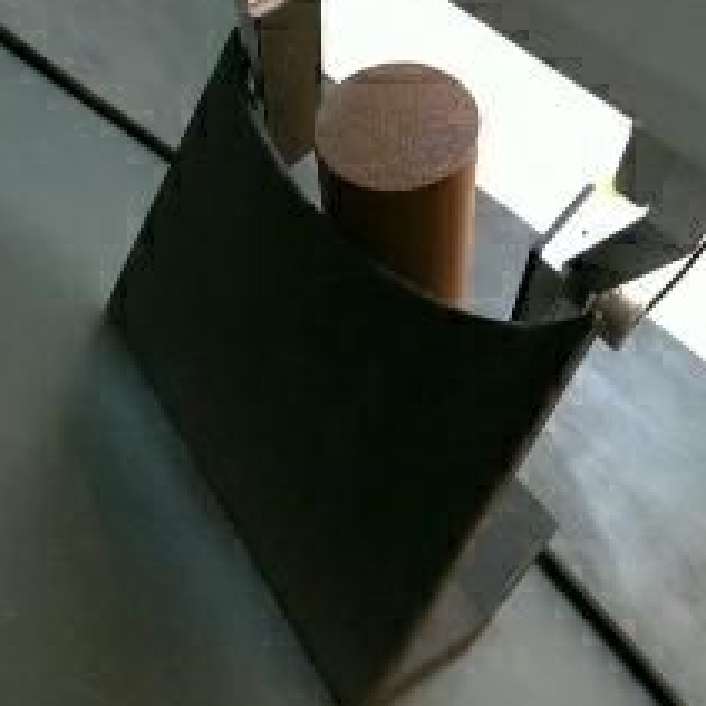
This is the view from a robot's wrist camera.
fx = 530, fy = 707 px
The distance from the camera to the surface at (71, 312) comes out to 14.7 centimeters.
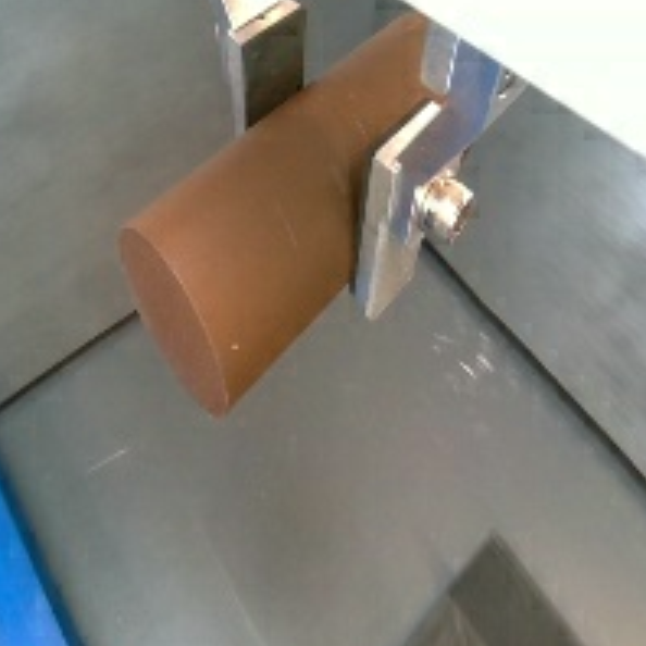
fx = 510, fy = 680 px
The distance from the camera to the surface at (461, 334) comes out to 40.6 centimeters.
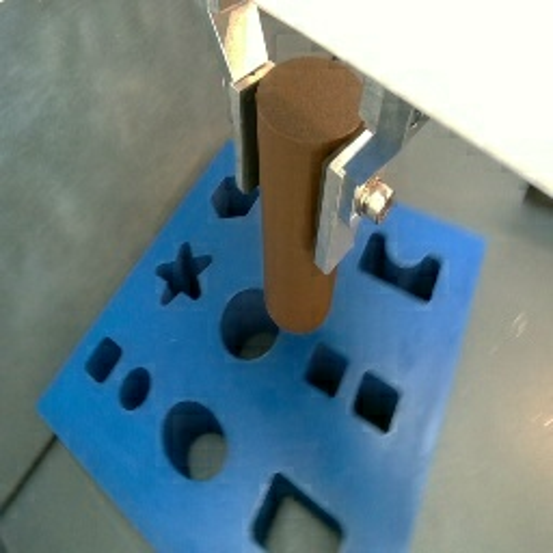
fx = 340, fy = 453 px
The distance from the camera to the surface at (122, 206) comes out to 30.1 centimeters.
